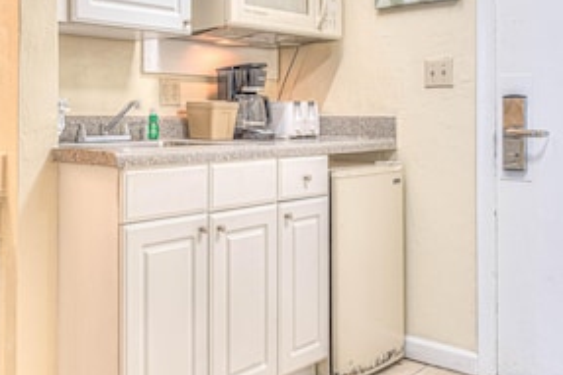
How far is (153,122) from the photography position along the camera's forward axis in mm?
2607

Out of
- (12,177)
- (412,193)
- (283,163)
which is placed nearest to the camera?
(12,177)

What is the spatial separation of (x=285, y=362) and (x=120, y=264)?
2.67ft

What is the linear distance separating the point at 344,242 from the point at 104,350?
41.6 inches

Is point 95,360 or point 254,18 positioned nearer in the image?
point 95,360

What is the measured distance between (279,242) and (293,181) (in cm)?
22

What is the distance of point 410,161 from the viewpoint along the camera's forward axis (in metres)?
2.94

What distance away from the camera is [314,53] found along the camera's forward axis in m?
3.17

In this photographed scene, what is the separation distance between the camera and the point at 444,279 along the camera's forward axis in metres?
2.91

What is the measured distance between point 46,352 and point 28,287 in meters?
0.22

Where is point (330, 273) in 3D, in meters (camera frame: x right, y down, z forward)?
(0.17, 0.31, 2.60)

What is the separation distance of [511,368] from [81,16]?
208 cm

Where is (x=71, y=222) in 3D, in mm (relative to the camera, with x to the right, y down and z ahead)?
(-635, 109, 1960)

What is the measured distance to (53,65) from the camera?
194 cm

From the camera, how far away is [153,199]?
1.90 meters

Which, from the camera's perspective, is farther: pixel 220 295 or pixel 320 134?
pixel 320 134

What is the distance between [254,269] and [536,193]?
1164 millimetres

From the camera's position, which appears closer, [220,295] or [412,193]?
[220,295]

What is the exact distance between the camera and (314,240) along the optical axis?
8.22ft

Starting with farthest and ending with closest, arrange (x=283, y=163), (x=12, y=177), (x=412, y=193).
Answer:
(x=412, y=193) > (x=283, y=163) > (x=12, y=177)

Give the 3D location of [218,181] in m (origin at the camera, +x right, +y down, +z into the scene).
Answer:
(-0.20, -0.02, 2.10)

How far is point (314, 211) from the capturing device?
250 centimetres

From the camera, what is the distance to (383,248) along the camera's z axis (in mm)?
2811
